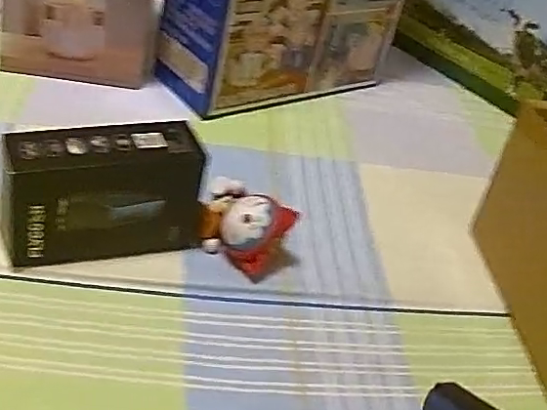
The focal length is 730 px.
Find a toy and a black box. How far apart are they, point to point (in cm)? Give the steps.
Toy: at (248, 229), depth ≈ 47.8 cm
Black box: at (104, 195), depth ≈ 45.0 cm
Gap in the image plane ≈ 9.4 cm
Depth gap = 47.8 - 45.0 = 2.8 cm
Straight-line distance = √(gap in the image plane² + depth gap²) = √(9.4² + 2.8²) = 9.8 cm
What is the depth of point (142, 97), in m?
0.651
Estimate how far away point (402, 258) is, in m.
0.534
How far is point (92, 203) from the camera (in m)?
0.451
